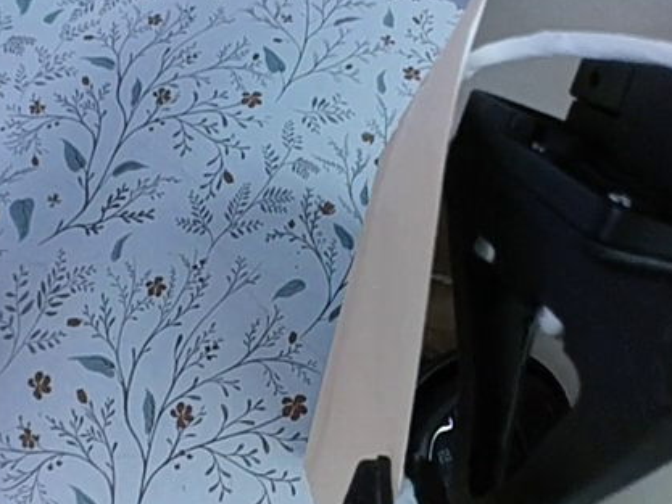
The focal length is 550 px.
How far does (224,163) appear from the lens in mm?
416

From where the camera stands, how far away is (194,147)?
0.414m

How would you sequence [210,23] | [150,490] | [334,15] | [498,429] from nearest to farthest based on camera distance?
[498,429]
[150,490]
[210,23]
[334,15]

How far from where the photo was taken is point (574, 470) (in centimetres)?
7.2

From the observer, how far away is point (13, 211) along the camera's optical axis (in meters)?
0.354

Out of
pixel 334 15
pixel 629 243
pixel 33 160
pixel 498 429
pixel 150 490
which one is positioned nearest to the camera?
pixel 629 243

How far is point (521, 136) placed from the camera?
0.288 feet

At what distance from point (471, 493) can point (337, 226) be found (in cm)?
33.0

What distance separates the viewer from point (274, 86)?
0.458 metres

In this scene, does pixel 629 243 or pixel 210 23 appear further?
pixel 210 23

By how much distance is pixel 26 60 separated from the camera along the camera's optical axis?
40.2 centimetres

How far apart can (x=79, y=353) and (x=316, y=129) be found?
0.843 feet

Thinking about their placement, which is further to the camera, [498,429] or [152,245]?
[152,245]

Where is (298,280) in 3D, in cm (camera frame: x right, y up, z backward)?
(-2.7, -2.1, -39.4)

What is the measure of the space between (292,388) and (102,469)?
0.450 feet

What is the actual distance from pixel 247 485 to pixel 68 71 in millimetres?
350

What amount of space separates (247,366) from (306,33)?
31.5 centimetres

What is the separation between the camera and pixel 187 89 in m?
0.434

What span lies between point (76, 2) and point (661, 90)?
20.20 inches

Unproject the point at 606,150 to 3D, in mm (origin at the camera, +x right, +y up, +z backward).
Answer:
(47, 17, -85)

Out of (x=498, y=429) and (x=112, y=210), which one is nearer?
(x=498, y=429)

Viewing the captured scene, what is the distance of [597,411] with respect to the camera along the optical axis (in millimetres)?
68

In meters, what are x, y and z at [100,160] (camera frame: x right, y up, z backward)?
(-0.180, 0.066, -0.389)
